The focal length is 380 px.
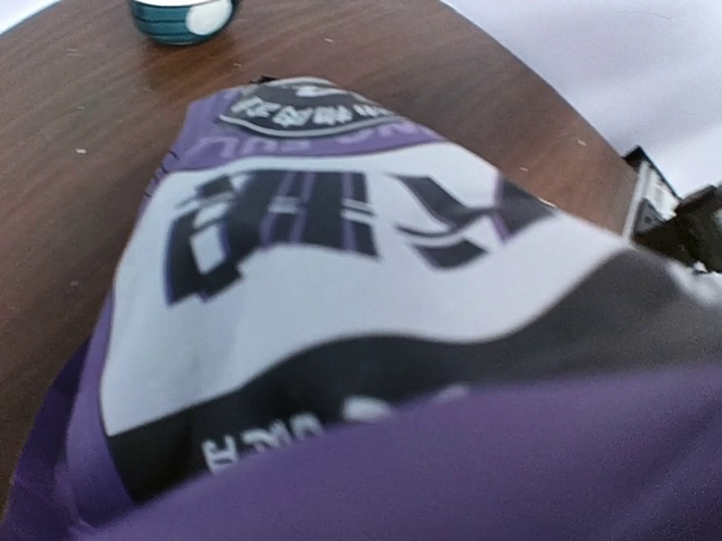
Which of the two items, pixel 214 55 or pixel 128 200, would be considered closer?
pixel 128 200

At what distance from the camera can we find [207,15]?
0.251 m

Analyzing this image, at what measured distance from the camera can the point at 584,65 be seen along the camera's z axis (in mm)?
433

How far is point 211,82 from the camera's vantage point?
0.285 metres

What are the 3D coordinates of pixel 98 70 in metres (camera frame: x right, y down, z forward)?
(-0.257, -0.199, 0.256)

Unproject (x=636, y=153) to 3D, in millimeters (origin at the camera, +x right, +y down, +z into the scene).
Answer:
(416, -200, 473)

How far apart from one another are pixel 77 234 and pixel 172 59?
0.630 ft

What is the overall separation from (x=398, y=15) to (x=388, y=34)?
6.1 cm

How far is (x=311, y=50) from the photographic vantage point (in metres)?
0.333

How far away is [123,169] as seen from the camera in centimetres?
23.6

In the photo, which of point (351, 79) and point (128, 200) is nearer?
point (128, 200)

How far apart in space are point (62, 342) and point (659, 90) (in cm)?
70.7

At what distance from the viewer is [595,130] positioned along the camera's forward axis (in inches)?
17.72

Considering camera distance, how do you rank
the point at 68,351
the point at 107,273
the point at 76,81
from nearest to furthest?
1. the point at 68,351
2. the point at 107,273
3. the point at 76,81

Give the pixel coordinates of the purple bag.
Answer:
(339, 260)

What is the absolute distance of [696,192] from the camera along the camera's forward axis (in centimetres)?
29.1

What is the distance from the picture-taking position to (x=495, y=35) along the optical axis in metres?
0.486

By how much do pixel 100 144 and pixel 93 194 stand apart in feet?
0.157
